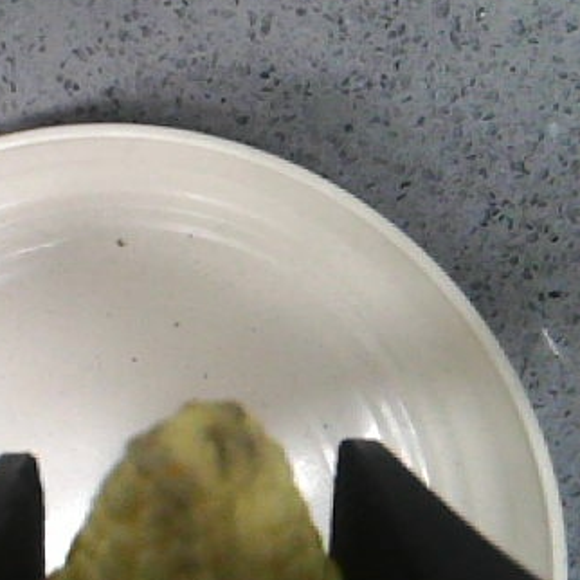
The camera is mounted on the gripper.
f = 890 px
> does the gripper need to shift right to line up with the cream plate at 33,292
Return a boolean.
False
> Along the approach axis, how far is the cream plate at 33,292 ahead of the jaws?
10.8 centimeters.
